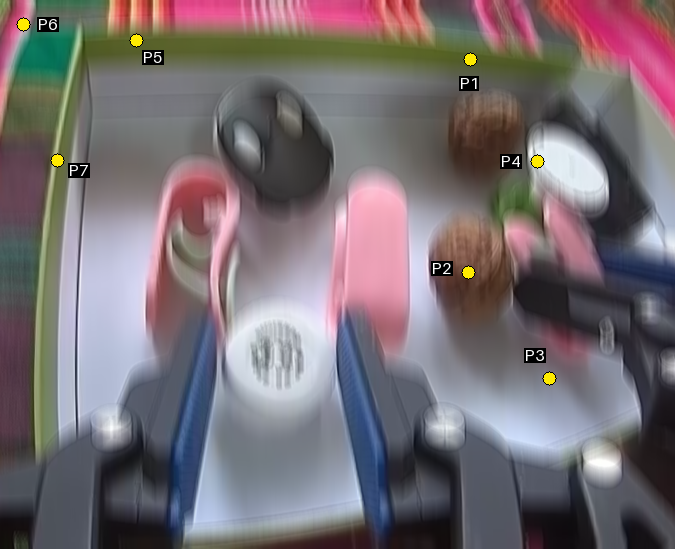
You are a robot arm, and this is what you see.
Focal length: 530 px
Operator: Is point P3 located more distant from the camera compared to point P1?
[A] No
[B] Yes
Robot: A
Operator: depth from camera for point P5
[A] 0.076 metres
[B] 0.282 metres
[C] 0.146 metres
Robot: C
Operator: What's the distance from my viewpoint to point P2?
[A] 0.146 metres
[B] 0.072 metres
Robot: A
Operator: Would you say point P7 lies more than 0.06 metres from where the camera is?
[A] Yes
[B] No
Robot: A
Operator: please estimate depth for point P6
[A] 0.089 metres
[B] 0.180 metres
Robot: B
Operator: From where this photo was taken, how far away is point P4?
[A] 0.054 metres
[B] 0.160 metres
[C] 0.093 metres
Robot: B
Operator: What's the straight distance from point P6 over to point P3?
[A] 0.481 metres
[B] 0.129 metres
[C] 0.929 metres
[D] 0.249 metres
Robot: D
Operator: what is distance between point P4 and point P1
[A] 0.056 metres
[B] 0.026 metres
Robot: A
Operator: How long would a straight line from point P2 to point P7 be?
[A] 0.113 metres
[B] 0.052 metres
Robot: A
